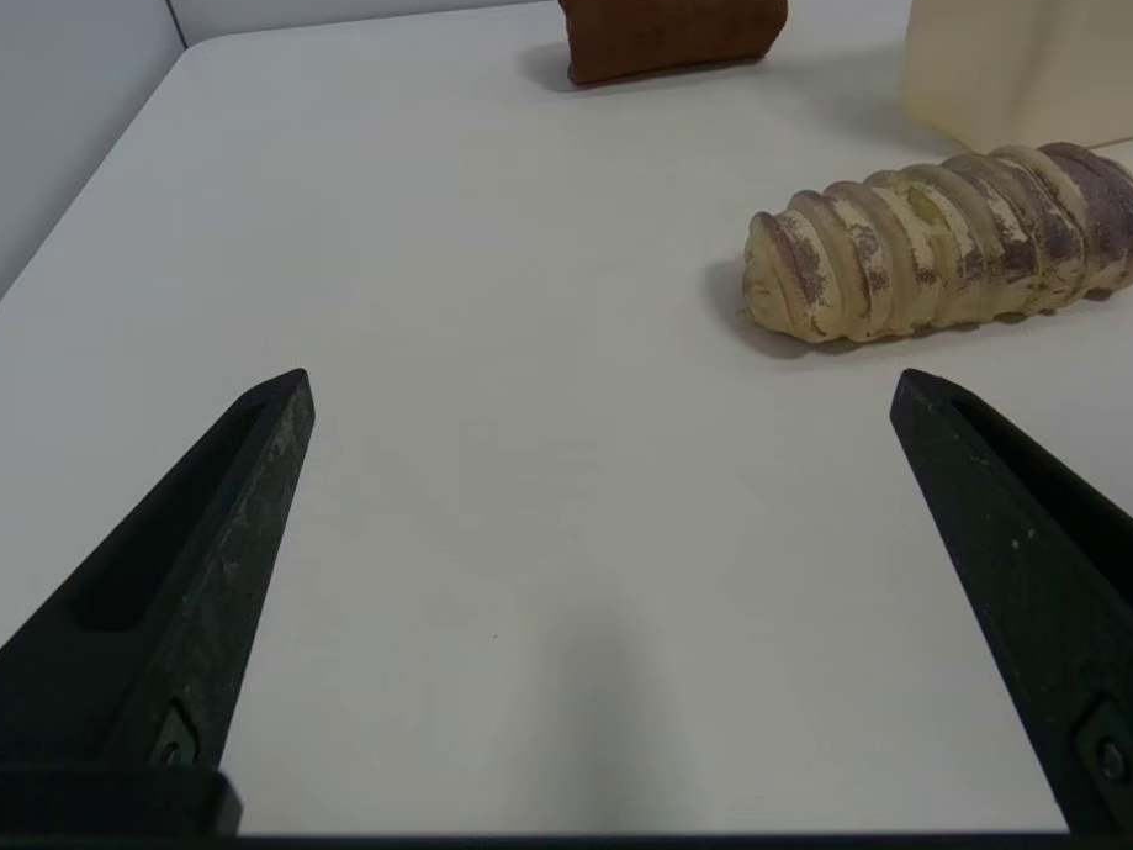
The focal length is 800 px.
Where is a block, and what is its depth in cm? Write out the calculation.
Location: (670, 17)
Opposite edges: (566, 24), (784, 24)
Size in pixels = 784 − 566 = 218 px
Physical size ≈ 12.7 cm
Distance = focal length × physical size ÷ size in pixels = 800 × 12.7 ÷ 218 = 46.6 cm
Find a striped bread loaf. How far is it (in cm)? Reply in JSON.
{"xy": [951, 243], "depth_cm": 26.9}
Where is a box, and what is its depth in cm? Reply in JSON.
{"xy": [1074, 47], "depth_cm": 32.4}
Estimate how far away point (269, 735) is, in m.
0.203
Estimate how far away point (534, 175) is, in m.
0.401
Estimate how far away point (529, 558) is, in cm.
23.5
